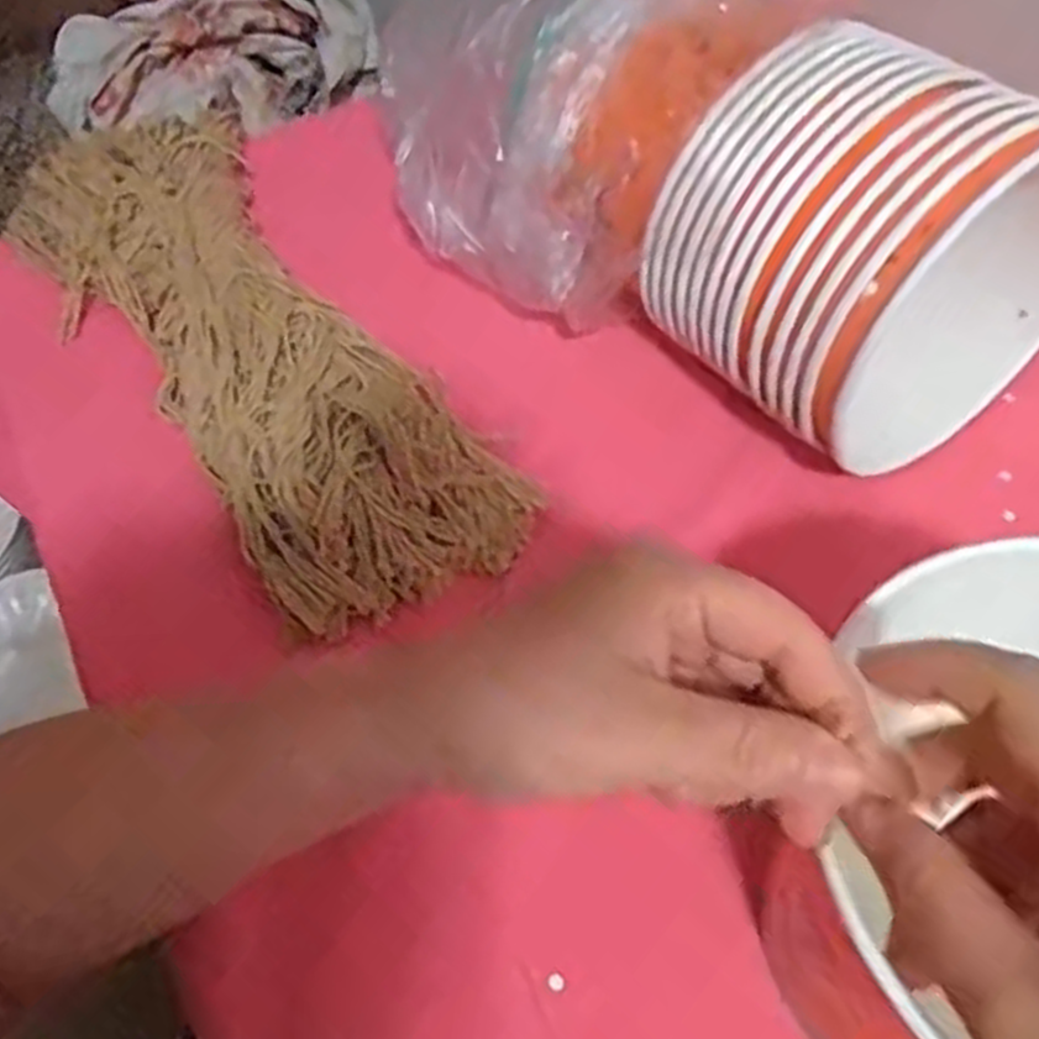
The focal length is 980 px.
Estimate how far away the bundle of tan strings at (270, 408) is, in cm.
51.5
